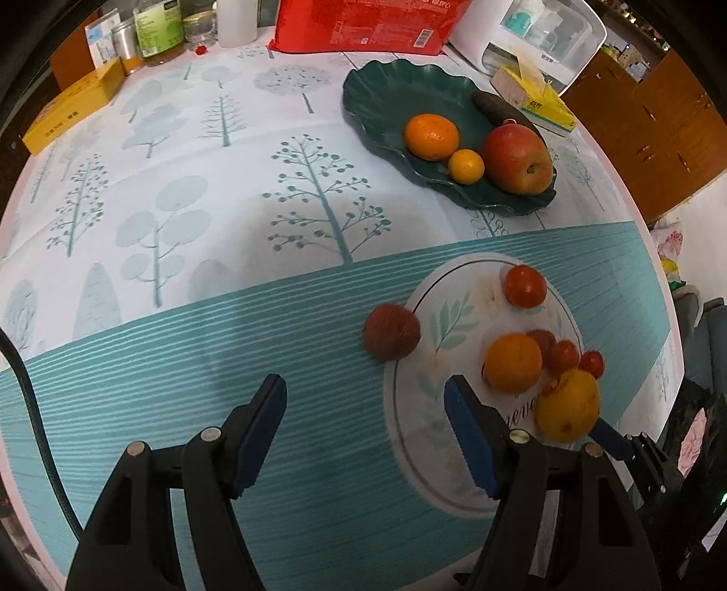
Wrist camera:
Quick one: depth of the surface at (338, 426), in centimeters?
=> About 15.0 centimeters.
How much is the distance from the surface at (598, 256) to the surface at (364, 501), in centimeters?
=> About 36.5 centimeters.
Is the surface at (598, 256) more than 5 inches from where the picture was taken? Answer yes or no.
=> Yes.
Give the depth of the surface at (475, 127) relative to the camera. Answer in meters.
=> About 0.252 meters.
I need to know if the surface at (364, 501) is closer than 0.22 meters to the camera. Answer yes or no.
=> Yes.
